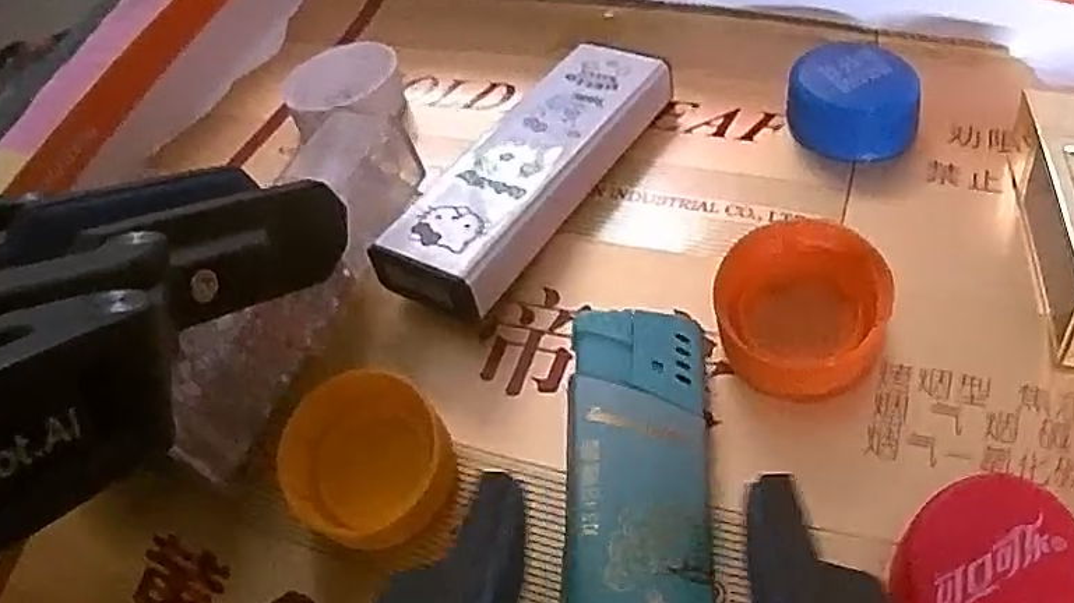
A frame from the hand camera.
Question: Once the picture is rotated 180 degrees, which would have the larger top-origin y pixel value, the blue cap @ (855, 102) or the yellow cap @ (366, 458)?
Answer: the blue cap

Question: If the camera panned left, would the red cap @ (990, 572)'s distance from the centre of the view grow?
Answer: yes

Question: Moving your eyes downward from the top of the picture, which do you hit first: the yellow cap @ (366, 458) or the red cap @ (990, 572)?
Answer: the yellow cap

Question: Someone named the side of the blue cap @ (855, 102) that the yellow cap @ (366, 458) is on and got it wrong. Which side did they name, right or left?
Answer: right

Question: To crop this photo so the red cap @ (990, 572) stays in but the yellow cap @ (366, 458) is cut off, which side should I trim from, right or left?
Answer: left

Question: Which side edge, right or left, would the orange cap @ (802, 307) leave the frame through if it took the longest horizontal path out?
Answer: left

